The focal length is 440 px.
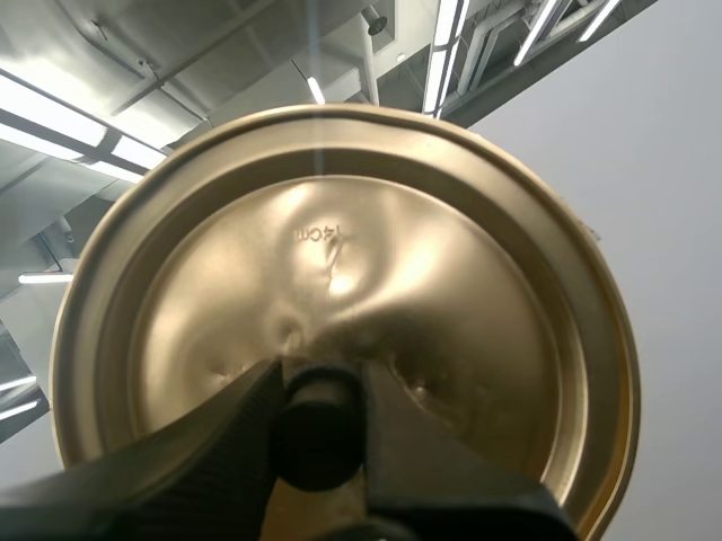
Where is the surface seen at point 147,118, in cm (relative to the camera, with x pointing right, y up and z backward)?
(-109.4, 72.7, -218.2)

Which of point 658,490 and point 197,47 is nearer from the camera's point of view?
point 658,490

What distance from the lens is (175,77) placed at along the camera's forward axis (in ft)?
6.375

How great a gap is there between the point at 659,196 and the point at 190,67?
2.009m

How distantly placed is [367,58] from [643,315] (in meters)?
2.406

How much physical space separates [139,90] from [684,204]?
7.115 ft

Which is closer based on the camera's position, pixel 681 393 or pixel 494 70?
pixel 681 393

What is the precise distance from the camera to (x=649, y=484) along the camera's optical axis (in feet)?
1.209

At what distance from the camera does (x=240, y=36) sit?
1.836 m

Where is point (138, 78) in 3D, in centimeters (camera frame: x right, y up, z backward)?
(-98.1, 80.1, -187.6)

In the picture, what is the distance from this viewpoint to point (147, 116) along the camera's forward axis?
2163mm

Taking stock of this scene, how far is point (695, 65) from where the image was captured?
384 mm

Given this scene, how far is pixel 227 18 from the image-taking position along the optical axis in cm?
171.5

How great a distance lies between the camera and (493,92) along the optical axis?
4045mm

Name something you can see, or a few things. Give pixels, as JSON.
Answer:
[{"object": "golden lid", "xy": [340, 259]}]

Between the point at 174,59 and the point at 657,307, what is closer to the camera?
the point at 657,307

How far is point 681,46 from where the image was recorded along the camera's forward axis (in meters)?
0.386
